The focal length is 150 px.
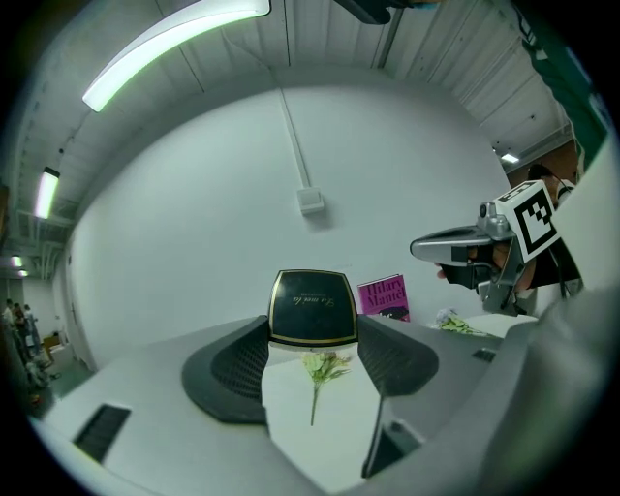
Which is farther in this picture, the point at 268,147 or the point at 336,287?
the point at 268,147

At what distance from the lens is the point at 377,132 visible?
579 mm

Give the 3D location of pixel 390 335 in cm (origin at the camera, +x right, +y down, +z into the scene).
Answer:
(4.1, 4.5, 6.2)

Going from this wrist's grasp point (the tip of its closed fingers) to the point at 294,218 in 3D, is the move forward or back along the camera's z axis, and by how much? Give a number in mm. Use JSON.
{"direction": "forward", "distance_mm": 424}

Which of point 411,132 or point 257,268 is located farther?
point 411,132

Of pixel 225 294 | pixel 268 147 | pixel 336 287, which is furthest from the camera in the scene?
pixel 268 147

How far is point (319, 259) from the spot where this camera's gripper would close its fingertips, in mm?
412

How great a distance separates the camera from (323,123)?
22.83 inches

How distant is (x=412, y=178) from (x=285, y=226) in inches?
24.01

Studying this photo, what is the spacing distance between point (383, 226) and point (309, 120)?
614 millimetres

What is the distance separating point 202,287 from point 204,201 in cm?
36.6

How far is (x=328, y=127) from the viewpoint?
0.577 m

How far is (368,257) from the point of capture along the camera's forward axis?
522 millimetres

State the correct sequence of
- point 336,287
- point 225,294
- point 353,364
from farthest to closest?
point 225,294 → point 353,364 → point 336,287

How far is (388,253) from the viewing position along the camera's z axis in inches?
20.60

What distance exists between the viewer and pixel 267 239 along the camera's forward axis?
52.7cm

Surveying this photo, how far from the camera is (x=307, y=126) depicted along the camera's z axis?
577 millimetres

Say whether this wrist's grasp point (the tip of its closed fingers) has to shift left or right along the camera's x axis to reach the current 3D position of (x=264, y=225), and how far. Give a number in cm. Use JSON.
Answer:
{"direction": "left", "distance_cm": 18.0}

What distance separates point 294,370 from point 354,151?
0.897 metres

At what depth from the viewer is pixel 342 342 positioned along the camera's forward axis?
0.084 metres

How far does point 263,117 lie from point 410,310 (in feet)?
3.738

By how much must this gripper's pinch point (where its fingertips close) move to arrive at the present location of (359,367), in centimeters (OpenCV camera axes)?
(14.3, 31.9, 25.0)

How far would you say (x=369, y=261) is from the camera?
52.1cm

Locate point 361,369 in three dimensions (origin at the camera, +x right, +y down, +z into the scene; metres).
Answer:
(0.154, 0.370, 0.348)

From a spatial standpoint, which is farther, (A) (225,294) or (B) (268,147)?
(B) (268,147)

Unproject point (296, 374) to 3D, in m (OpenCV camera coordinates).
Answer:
(-0.045, 0.421, 0.388)

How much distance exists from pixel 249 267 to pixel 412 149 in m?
0.945
